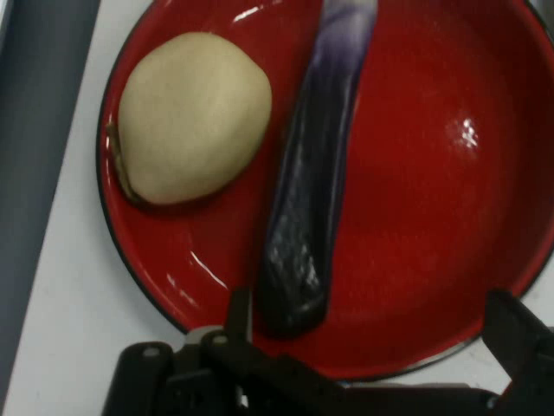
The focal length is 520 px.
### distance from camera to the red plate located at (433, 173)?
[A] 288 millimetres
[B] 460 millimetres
[A]

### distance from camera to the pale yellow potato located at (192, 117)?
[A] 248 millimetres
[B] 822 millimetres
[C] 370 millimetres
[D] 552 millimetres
[A]

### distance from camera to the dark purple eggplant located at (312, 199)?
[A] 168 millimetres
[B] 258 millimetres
[B]

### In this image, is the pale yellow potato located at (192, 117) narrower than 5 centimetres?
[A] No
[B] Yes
[A]

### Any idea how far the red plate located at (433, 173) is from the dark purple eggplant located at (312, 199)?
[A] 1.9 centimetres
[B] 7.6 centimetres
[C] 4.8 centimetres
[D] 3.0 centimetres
[B]

